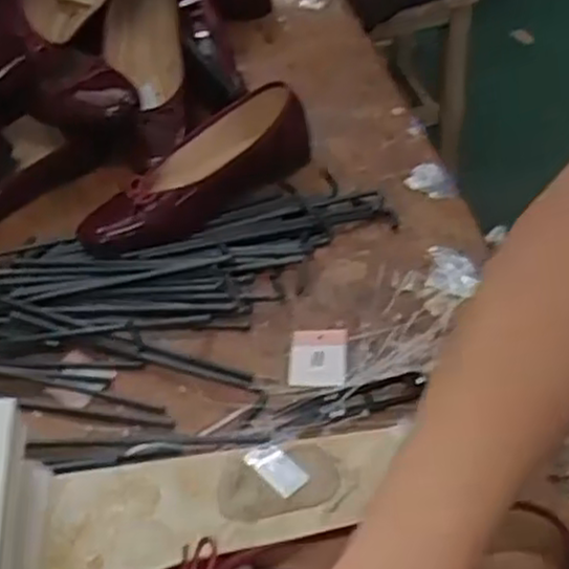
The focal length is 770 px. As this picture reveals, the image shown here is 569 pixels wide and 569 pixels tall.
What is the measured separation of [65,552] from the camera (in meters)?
0.447

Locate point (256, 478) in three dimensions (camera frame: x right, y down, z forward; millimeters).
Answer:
(-18, 120, 477)

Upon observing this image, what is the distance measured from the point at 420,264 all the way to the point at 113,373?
24.7cm

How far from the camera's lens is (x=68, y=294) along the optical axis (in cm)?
59.6

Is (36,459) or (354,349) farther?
(354,349)

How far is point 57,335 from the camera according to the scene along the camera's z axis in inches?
22.53

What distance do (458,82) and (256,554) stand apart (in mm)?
1209

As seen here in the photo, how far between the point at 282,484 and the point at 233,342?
0.129m

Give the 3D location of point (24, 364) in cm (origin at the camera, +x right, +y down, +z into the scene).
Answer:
(-19.5, 6.0, 56.3)

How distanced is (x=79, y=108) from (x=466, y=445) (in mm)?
496

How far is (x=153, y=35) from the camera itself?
2.469 ft

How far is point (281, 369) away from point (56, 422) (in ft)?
0.530

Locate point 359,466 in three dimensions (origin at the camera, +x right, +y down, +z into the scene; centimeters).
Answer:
(4.5, 11.1, 47.8)

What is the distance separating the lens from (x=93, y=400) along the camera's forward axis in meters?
0.534

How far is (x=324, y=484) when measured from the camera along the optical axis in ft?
1.546

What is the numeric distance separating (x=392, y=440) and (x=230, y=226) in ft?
0.804

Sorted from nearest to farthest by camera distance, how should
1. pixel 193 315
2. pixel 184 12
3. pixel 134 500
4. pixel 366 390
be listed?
pixel 134 500 < pixel 366 390 < pixel 193 315 < pixel 184 12

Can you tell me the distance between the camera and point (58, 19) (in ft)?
2.328

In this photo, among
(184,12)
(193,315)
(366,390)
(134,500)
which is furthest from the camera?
(184,12)

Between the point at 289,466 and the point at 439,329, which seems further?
the point at 439,329

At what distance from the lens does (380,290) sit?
596 mm

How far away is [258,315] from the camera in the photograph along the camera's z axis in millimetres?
585
